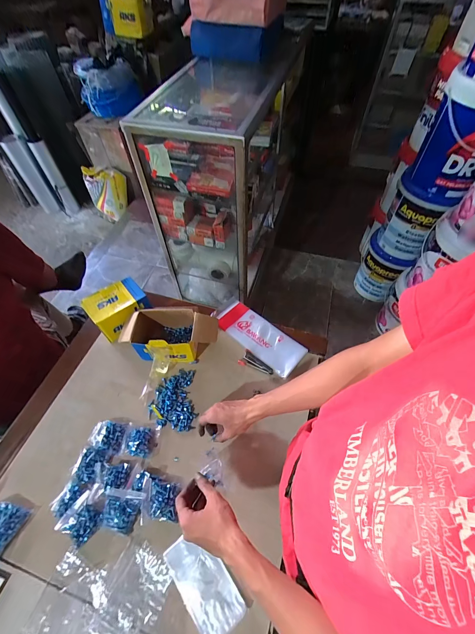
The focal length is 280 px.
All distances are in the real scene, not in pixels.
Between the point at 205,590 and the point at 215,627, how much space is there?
4.8 centimetres

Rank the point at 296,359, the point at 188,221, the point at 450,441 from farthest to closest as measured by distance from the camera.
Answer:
the point at 188,221 > the point at 296,359 > the point at 450,441

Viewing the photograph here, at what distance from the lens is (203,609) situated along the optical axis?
0.482 metres

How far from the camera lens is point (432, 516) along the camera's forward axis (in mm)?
194

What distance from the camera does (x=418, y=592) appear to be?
0.600 feet

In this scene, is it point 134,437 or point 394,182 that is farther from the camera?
point 394,182

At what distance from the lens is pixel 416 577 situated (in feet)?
0.608

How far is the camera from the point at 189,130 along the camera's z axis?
83.8cm

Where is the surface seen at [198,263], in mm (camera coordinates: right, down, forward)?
(-189, -262, 1369)

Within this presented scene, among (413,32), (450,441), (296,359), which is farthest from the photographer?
(413,32)

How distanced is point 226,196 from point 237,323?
468 mm

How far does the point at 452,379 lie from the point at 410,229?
1.398 m

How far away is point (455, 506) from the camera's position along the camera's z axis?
0.181 metres

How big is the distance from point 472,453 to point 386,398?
109 mm

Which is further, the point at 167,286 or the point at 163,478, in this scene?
the point at 167,286

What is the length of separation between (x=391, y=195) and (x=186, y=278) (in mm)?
1190

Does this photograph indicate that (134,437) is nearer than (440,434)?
No

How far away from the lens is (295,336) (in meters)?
0.786

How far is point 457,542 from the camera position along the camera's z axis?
0.170 meters

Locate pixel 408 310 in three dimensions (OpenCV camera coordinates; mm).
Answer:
(199, -7, 328)

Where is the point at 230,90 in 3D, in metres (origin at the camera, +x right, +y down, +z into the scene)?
(-0.034, -1.116, 1.388)

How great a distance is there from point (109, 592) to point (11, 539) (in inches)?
8.53

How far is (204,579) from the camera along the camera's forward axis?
502 mm
